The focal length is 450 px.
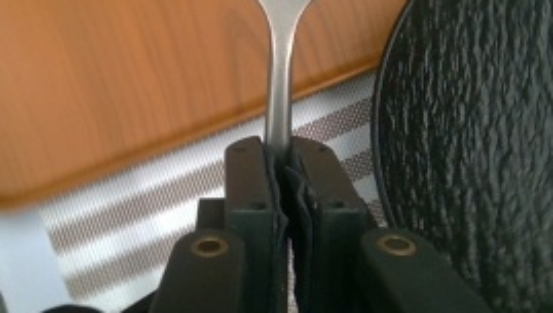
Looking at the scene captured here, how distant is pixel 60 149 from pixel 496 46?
205 mm

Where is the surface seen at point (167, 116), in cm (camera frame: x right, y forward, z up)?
(-5.1, 20.4, 1.9)

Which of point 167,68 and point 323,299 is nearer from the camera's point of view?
point 323,299

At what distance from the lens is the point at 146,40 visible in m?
0.206

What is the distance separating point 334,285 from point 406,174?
0.124 m

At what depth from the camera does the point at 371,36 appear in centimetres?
22.0

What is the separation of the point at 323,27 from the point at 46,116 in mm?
137

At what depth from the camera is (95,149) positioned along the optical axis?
198mm

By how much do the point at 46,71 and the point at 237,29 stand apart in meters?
0.092

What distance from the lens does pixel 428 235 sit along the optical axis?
195 millimetres

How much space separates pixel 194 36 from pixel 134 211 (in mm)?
87

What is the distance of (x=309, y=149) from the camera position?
3.85 inches

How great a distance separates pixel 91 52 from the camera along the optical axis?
0.661ft

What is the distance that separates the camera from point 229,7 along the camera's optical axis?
0.212m

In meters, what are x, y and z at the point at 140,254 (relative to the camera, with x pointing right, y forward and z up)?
(-0.062, 0.199, -0.044)

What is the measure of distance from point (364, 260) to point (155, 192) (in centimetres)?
14.8

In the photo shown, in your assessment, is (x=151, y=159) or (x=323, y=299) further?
(x=151, y=159)

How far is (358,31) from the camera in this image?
21.9 cm

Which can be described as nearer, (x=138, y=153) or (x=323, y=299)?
(x=323, y=299)

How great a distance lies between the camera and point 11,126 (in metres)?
0.193

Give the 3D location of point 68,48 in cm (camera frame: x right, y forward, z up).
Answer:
(-9.7, 20.0, 5.1)
